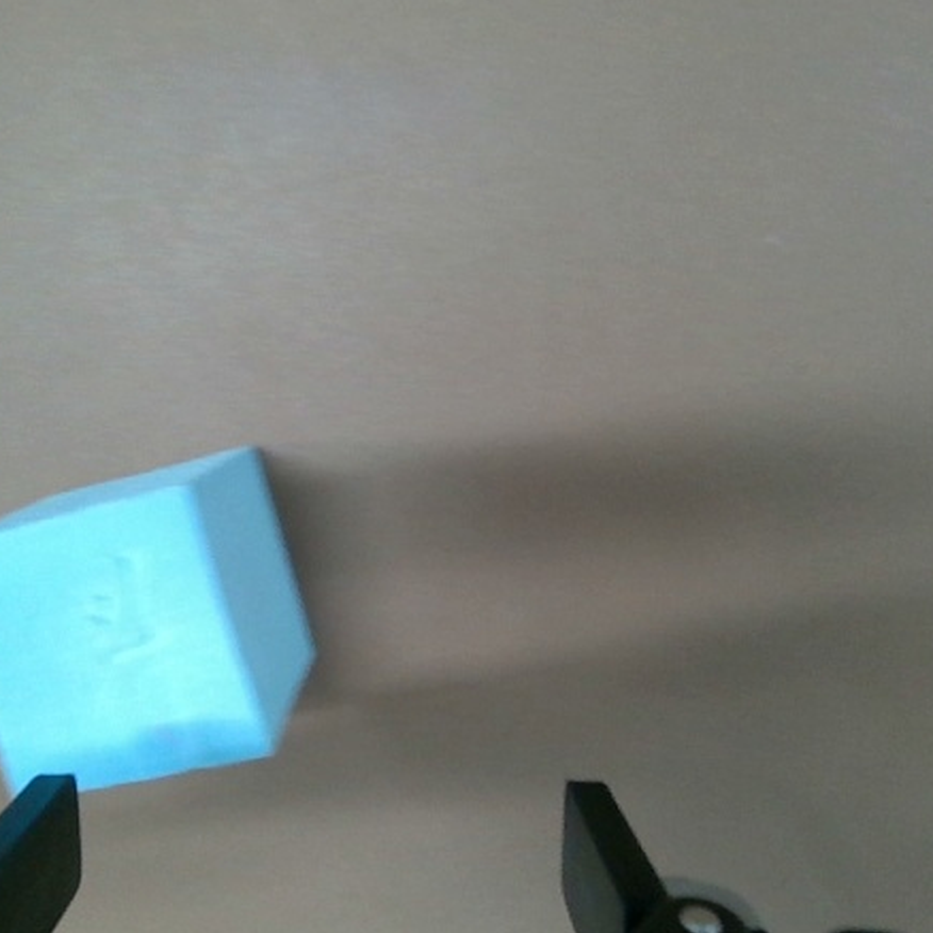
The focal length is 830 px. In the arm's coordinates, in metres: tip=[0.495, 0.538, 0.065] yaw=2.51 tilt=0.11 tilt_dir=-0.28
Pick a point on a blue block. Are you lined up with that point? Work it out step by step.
Blue block: at (124, 612)
Where the gripper would land: (368, 670)
Gap right in the picture ≈ -0.043 m
Gap up in the picture ≈ 0.035 m
Picture right, in the arm's axes = (cos(yaw), sin(yaw)) = (cos(2.51), sin(2.51)) = (-0.807, 0.590)
Picture up, in the arm's axes = (-sin(yaw), cos(yaw)) = (-0.590, -0.807)
Move = gap right * picture right + gap up * picture up = -0.043 * (-0.807, 0.590) + 0.035 * (-0.590, -0.807) = (0.014, -0.054) m
Target = tip + move = (0.495, 0.538) + (0.014, -0.054) = (0.509, 0.484) m
Length of the move = sqrt(0.014^2 + (-0.054)^2) = 0.056 m
Lined up (within 0.02 m)? 0.056 >= 0.02, so no
